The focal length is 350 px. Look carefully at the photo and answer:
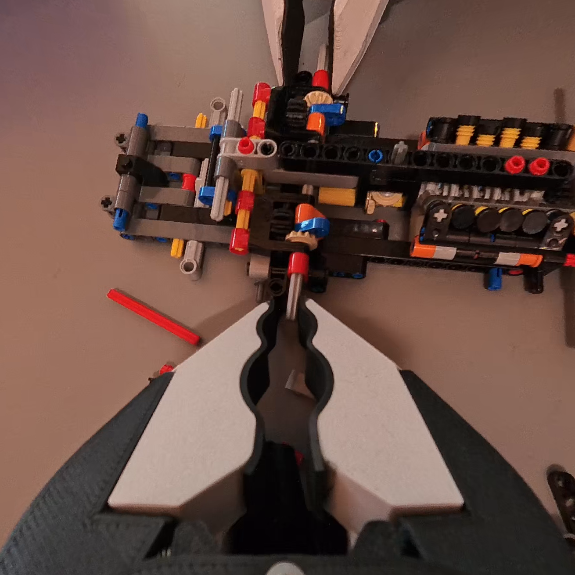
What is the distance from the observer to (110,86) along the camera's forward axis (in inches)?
8.18

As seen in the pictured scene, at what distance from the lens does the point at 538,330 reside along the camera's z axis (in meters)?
0.143

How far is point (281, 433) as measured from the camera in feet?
0.444

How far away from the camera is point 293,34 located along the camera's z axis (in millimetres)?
166

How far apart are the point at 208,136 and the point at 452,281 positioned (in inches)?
4.99

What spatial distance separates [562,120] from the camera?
0.178 metres

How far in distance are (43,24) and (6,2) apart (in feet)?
0.105

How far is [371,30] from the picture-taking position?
0.506 feet

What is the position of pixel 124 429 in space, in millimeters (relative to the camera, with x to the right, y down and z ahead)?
(-36, 32, 74)

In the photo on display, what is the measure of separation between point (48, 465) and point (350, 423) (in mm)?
135

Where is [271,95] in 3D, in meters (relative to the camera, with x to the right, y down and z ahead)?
(-0.006, -0.076, 0.159)

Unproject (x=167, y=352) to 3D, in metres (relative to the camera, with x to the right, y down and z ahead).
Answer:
(-0.052, 0.030, 0.151)

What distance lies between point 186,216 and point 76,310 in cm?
6.6

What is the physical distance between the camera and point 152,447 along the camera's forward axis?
0.227 ft

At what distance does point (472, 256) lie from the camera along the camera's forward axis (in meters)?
0.138

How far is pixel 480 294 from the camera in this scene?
150 mm
